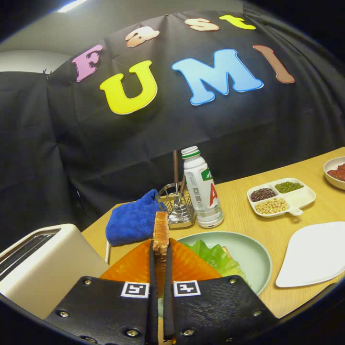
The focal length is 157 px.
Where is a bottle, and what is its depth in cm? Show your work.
Pixel: (202, 189)
Edge pixels: (189, 191), (214, 183)
Size in the image = √((214 − 189)² + (191 − 183)²) = 26 px
True size ≈ 5.3 cm
Distance = focal length × true size / size in the image = 157 × 5.3 / 26 = 32.0 cm
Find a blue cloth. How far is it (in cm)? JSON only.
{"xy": [132, 223], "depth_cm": 36.3}
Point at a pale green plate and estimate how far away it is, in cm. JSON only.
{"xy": [255, 254], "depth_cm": 17.7}
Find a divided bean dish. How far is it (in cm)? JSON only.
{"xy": [281, 196], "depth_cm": 28.9}
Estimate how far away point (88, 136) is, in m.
0.76
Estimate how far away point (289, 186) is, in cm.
30.7
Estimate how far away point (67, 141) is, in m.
0.81
